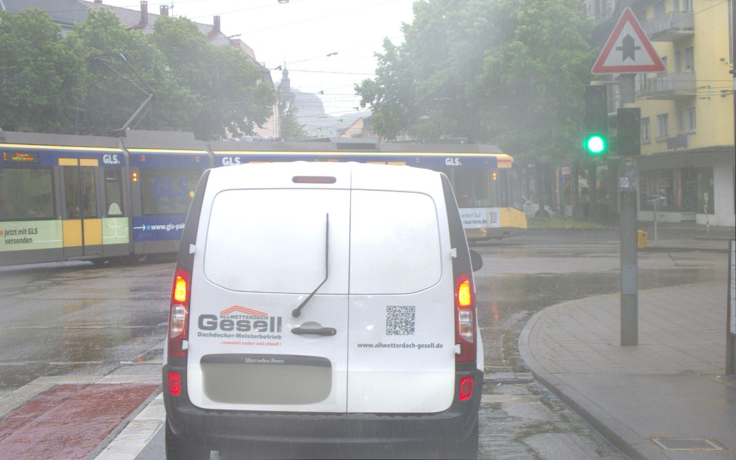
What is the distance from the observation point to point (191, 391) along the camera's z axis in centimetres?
695

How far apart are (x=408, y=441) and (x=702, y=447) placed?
7.78 feet

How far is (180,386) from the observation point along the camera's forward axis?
6.92 metres

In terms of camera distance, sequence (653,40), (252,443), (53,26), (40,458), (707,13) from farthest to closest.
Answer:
(53,26) > (653,40) > (707,13) > (40,458) > (252,443)

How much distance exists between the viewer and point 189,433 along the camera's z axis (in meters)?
6.81

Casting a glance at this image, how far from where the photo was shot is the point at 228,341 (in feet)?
22.6

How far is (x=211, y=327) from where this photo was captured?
683cm

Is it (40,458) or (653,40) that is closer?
(40,458)

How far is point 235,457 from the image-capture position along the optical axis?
679cm

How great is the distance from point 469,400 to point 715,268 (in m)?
5.63

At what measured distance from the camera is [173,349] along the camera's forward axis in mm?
6998

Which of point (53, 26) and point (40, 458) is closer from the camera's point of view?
point (40, 458)

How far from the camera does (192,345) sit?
6884mm

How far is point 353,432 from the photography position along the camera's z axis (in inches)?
266

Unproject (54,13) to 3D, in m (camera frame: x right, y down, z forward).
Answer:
(-18.86, -12.77, 79.69)

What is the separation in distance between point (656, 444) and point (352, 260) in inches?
104

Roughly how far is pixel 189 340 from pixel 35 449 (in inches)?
83.1

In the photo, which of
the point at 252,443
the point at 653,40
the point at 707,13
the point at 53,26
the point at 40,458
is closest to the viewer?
the point at 252,443

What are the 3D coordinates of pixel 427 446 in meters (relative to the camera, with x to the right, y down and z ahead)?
(0.32, 1.14, 6.79)

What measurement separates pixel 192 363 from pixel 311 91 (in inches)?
61.4

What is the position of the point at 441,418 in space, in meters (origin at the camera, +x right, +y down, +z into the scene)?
(0.40, 1.00, 6.84)

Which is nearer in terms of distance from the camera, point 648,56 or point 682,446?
point 682,446

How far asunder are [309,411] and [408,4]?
84.7 inches
